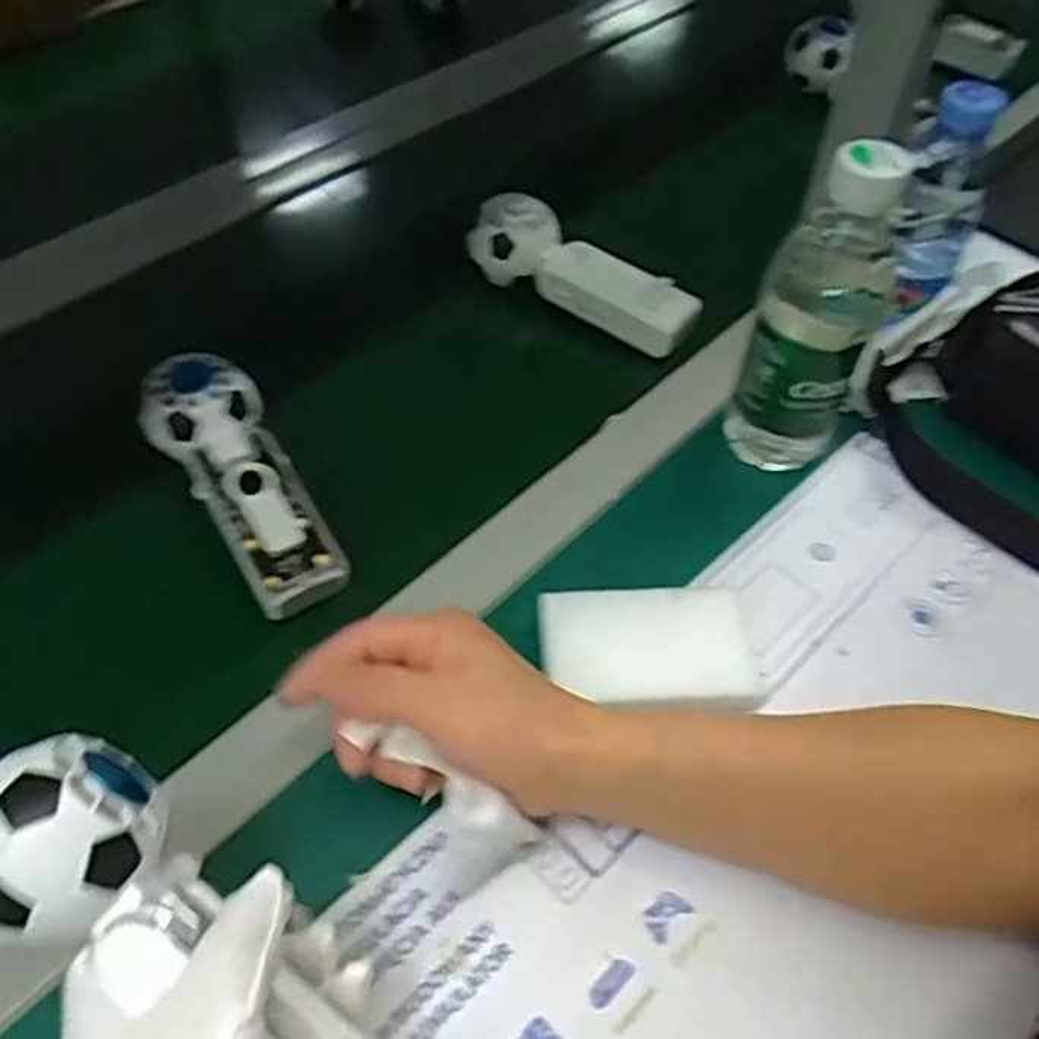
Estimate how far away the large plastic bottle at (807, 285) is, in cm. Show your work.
Opposite edges: (878, 138), (767, 470)
Physical size ≈ 18.4 cm
Size in pixels = sqrt((878 - 767)^2 + (470 - 138)^2) = 350 px
Focal length ≈ 850 px
Distance = focal length * physical size / size in pixels = 850 * 18.4 / 350 = 44.7 cm
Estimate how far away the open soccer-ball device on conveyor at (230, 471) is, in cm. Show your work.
Opposite edges: (170, 356), (304, 610)
Physical size ≈ 15.6 cm
Size in pixels = sqrt((304 - 170)^2 + (610 - 356)^2) = 287 px
Distance = focal length * physical size / size in pixels = 850 * 15.6 / 287 = 46.2 cm
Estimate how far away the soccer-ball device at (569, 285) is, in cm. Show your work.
Opposite edges: (476, 217), (679, 342)
Physical size ≈ 16.1 cm
Size in pixels = sqrt((679 - 476)^2 + (342 - 217)^2) = 238 px
Distance = focal length * physical size / size in pixels = 850 * 16.1 / 238 = 57.5 cm
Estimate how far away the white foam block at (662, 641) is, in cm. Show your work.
Opposite edges: (541, 649), (750, 649)
Physical size ≈ 10.3 cm
Size in pixels = 750 - 541 = 209 px
Distance = focal length * physical size / size in pixels = 850 * 10.3 / 209 = 41.9 cm
